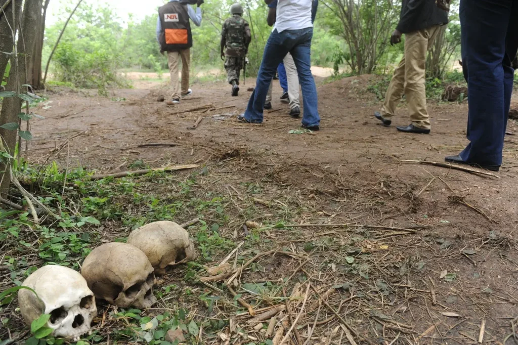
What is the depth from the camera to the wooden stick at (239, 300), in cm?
176.1
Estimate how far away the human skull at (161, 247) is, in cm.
199.5
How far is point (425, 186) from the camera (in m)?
2.62
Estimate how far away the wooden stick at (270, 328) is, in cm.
164.2
